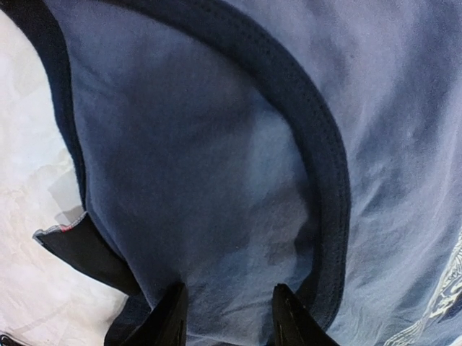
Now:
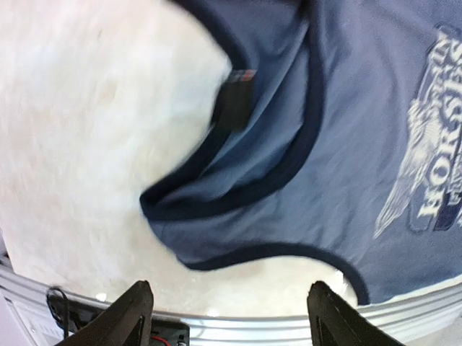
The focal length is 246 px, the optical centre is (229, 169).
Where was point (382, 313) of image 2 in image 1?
out of view
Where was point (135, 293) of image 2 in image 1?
on the gripper
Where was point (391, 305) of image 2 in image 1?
out of view
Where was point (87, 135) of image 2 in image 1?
out of view
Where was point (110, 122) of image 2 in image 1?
out of view
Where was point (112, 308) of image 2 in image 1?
on the gripper
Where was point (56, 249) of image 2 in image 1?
out of view
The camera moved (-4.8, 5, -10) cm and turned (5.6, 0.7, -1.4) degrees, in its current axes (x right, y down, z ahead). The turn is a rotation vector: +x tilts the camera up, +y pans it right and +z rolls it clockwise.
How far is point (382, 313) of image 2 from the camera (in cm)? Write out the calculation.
Match in image 1: out of view, so can't triangulate
Depth ≈ 27.0 cm
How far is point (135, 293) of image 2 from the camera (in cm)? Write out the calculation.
Match in image 1: it moves with the camera, so can't triangulate
Depth ≈ 7.8 cm
